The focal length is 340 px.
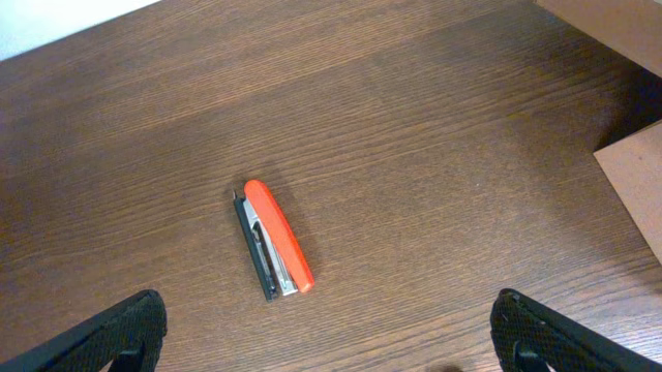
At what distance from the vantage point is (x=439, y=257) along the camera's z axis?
275 mm

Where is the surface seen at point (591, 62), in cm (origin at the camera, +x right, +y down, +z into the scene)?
(22.2, -10.6, 28.3)

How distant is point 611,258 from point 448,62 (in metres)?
0.206

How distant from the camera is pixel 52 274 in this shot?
333 mm

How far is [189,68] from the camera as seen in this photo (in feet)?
1.149

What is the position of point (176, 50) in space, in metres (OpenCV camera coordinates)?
(-0.166, -0.147, 0.358)

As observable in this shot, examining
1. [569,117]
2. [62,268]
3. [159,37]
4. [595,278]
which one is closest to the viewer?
[595,278]

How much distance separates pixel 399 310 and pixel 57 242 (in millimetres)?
344

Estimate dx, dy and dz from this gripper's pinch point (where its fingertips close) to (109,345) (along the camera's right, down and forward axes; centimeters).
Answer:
(-4.7, 0.1, -2.3)

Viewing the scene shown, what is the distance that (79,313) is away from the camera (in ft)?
1.050

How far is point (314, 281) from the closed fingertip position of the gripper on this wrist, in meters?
0.199

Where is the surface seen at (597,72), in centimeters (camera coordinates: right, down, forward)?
(22.5, -9.7, 28.1)

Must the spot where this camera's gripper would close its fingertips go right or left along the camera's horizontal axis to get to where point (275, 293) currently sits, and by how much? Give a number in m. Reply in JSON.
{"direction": "left", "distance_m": 0.046}

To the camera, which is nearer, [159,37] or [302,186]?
[302,186]

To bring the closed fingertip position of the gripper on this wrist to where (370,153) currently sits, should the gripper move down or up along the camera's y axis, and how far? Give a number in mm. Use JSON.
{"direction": "up", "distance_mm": 64}

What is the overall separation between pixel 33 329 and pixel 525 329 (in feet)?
1.411

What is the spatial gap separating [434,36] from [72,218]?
1.318ft

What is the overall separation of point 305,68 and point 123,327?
0.292 metres

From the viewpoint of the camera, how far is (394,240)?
28.4cm

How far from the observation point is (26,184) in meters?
0.359

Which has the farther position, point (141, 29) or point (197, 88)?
point (141, 29)

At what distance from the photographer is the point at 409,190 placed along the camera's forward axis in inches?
11.39

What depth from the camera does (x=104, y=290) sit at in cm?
32.0

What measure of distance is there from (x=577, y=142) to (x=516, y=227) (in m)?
0.088

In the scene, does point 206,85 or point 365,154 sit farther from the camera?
point 206,85

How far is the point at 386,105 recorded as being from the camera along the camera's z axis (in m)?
0.306

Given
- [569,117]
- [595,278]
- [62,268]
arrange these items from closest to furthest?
[595,278], [569,117], [62,268]
